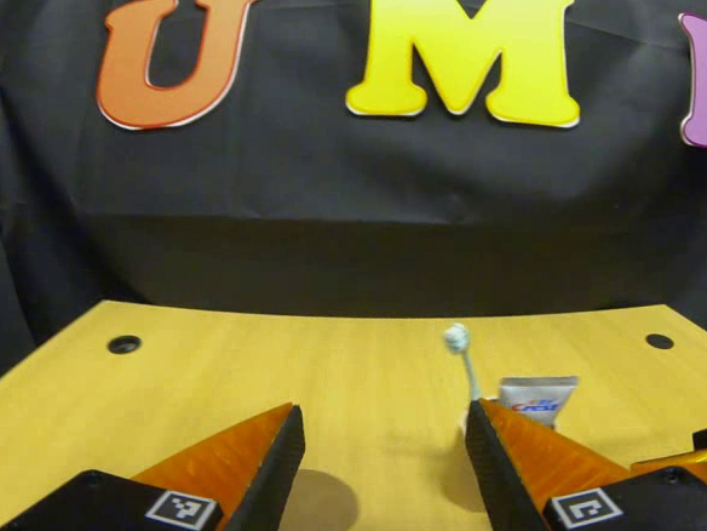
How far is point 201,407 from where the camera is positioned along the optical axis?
394mm

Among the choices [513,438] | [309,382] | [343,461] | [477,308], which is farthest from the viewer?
[477,308]

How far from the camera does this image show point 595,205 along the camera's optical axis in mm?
537

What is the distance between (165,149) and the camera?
1.787 ft

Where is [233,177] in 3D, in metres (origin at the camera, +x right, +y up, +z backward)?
(-0.186, 0.149, -0.557)

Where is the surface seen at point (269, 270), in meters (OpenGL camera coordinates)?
(-0.136, -0.010, -0.613)

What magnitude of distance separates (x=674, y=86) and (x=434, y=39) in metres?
0.45

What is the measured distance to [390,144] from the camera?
0.54 meters

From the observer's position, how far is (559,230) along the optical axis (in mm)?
560

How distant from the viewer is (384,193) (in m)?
0.56

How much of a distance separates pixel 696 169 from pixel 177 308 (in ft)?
3.32

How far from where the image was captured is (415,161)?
0.54 metres

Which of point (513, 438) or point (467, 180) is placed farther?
point (467, 180)

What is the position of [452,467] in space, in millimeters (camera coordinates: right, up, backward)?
(88, -219, -314)

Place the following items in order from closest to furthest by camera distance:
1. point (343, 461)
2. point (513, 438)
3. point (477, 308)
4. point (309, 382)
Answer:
1. point (513, 438)
2. point (343, 461)
3. point (309, 382)
4. point (477, 308)

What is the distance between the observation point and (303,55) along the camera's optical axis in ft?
1.66

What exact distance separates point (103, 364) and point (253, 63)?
54.4cm

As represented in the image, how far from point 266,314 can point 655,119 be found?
0.78 m

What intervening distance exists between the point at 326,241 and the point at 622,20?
2.228ft

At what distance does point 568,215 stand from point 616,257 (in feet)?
0.48

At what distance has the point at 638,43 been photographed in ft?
1.38

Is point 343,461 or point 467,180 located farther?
point 467,180

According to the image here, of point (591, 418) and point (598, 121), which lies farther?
point (598, 121)
